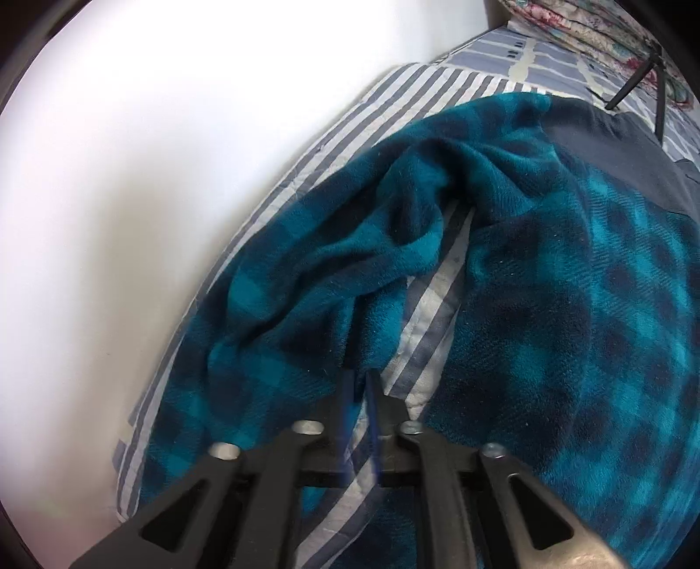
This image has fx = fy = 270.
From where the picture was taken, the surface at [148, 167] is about 0.127 m away.
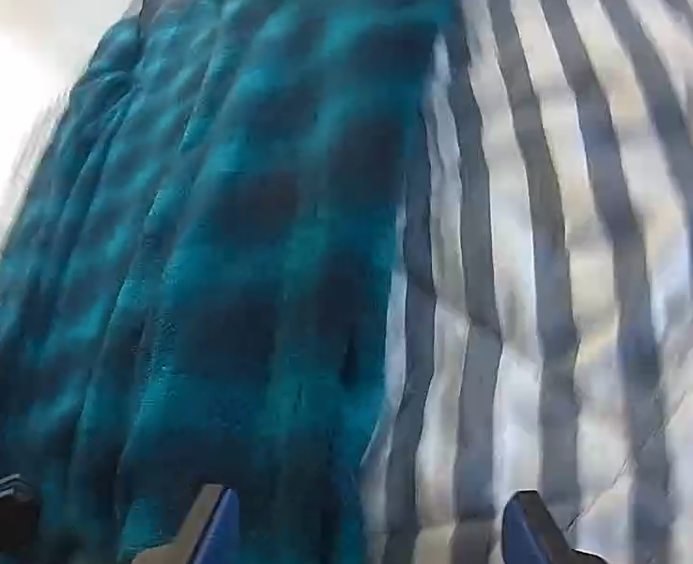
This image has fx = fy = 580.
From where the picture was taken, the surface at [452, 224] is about 0.183 m away.
